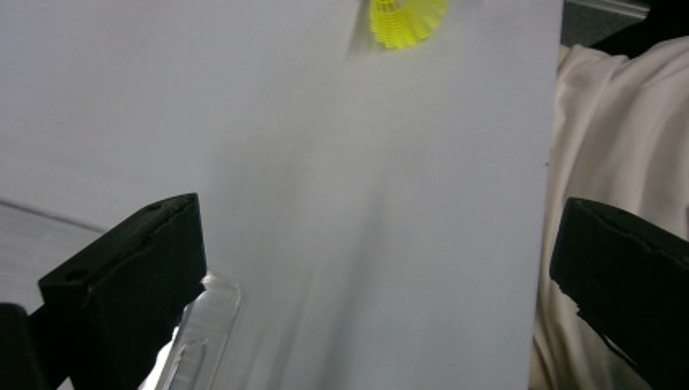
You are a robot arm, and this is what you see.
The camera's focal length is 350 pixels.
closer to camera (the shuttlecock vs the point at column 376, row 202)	the point at column 376, row 202
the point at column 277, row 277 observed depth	0.23 m
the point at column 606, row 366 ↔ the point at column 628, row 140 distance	0.16 m
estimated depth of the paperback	no paperback in view
